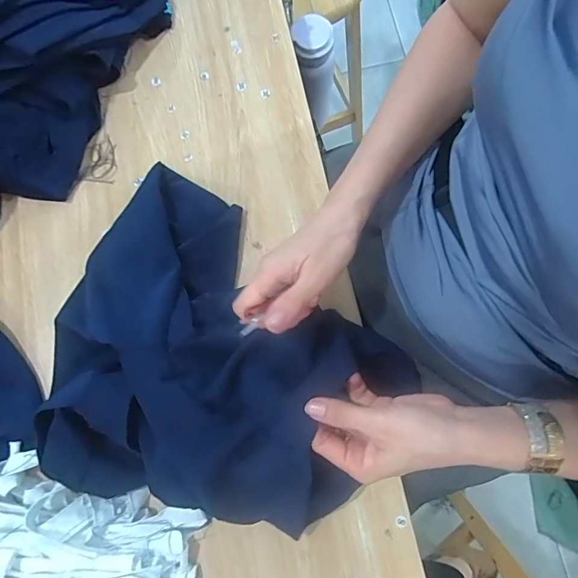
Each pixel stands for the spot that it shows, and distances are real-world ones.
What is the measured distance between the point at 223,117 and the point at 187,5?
0.544ft

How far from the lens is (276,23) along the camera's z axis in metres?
0.54

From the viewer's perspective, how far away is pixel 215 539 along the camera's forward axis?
425 millimetres

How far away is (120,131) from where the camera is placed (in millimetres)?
522

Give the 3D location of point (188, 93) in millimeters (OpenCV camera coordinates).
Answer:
(-123, -239, 533)

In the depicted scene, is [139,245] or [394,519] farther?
[139,245]

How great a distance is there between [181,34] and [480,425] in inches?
21.81

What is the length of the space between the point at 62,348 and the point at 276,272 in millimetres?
279

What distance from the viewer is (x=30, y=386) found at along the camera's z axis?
0.46 meters

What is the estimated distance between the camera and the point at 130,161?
1.682ft

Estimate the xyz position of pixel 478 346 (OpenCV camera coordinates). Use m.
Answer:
(0.166, 0.050, 0.371)

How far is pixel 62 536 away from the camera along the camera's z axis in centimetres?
38.8

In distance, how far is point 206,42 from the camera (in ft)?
1.79

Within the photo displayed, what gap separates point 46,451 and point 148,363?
0.13 meters

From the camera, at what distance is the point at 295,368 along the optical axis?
359mm

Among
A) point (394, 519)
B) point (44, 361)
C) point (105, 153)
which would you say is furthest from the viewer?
point (105, 153)

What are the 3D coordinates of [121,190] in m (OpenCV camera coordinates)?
(-0.196, -0.115, 0.508)

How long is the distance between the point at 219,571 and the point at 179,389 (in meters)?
0.20

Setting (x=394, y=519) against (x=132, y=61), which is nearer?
(x=394, y=519)

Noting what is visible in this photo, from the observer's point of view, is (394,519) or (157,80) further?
(157,80)

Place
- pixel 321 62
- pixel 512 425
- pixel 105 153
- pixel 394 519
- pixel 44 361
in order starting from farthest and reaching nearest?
pixel 321 62
pixel 105 153
pixel 44 361
pixel 394 519
pixel 512 425

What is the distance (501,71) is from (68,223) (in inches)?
18.01

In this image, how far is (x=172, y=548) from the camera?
41.2 centimetres
